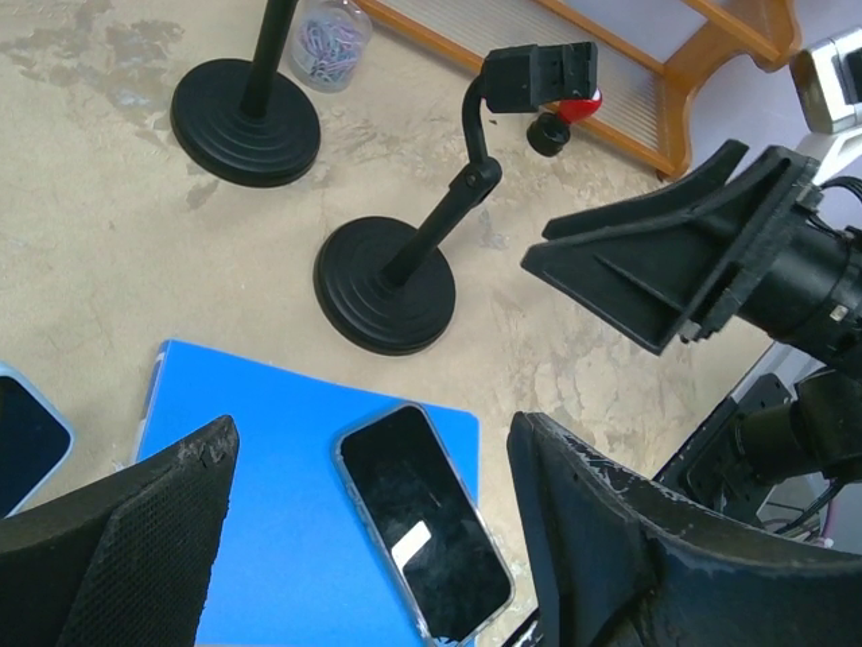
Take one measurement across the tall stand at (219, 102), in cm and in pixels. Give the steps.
True span ~ 10.2 cm
Opposite edges: (171, 111), (298, 88)
Span in the image = sqrt((298 - 171)**2 + (111 - 88)**2) = 129 px
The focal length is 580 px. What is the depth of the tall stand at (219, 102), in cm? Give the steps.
Distance = focal length * true span / span in the image = 580 * 10.2 / 129 = 45.9 cm
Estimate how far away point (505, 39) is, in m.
0.640
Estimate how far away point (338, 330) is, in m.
0.415
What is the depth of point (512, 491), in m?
0.426
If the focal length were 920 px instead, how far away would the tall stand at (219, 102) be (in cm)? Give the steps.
Distance = focal length * true span / span in the image = 920 * 10.2 / 129 = 72.7 cm
